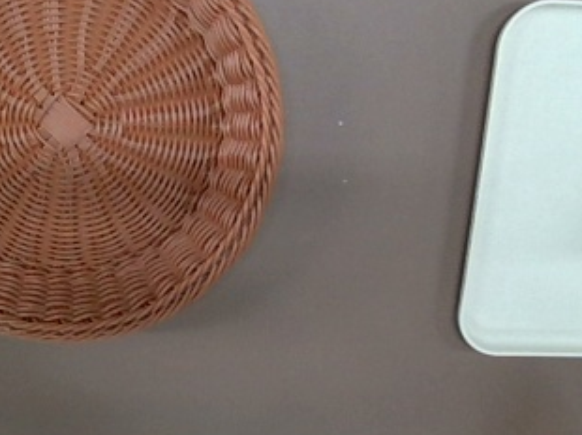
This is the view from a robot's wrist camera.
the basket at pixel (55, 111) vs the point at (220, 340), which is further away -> The farther one is the point at (220, 340).
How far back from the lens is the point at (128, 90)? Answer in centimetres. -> Depth: 49.3 centimetres.
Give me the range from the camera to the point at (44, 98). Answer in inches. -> About 19.0 inches from the camera.
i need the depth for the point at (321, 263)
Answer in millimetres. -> Around 561 millimetres.
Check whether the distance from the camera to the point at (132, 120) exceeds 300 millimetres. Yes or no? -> yes
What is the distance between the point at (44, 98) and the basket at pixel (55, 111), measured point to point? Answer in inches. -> About 0.5 inches.
